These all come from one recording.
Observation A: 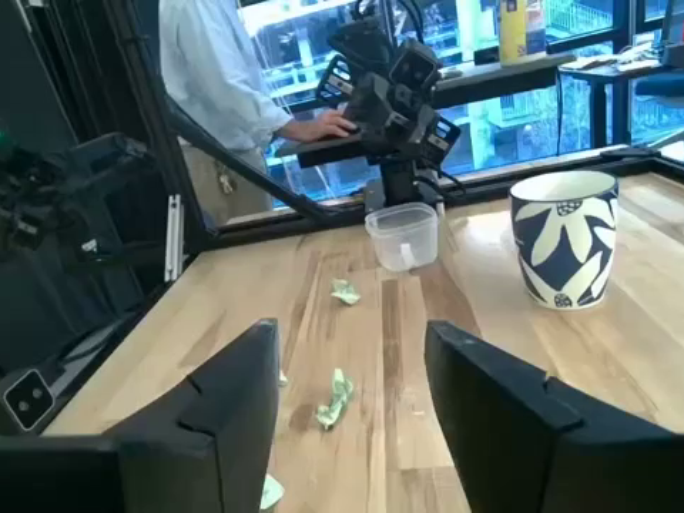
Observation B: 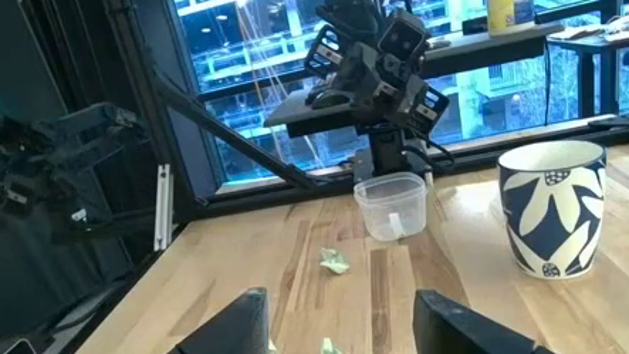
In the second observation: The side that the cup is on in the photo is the right.
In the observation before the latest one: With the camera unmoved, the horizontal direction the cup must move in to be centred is left.
